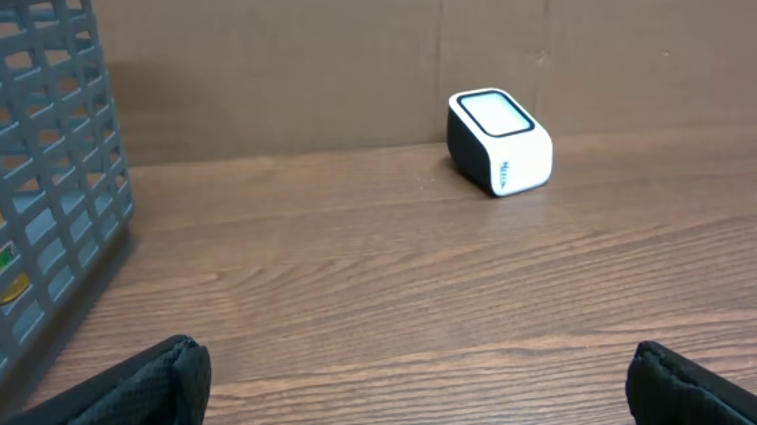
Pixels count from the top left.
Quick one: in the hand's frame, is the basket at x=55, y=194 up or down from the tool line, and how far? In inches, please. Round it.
Down by 2 in.
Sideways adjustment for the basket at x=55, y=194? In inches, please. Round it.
Left by 9 in.
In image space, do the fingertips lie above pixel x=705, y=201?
No.
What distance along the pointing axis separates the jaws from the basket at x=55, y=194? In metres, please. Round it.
0.19 m.
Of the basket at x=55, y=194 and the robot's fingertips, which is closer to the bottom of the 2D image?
The robot's fingertips.
